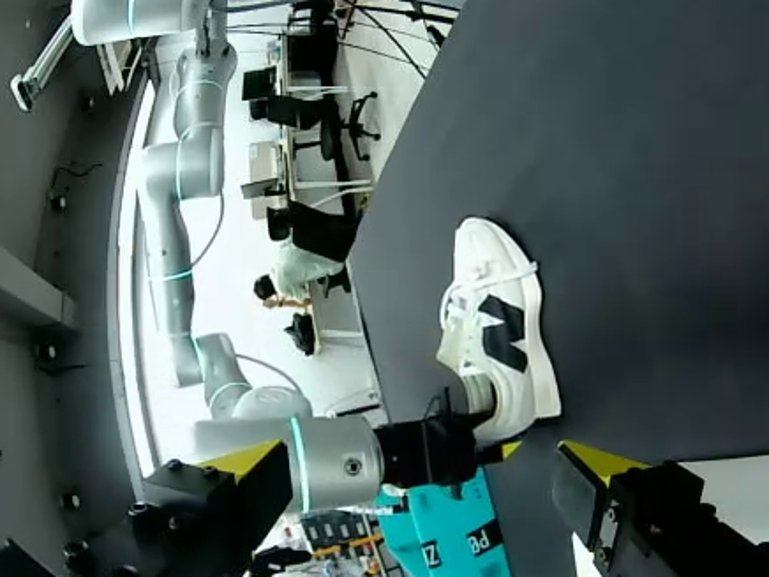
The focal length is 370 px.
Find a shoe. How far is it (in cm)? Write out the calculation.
Position in the image: (491, 346)
Endpoints: (471, 217), (508, 436)
Size in pixels = √((508 − 471)² + (436 − 217)²) = 222 px
Actual size ≈ 28.5 cm
Depth = focal length × actual size / size in pixels = 370 × 28.5 / 222 = 47.5 cm
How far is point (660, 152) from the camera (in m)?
0.258
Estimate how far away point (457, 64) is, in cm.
50.3
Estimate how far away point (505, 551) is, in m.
0.609
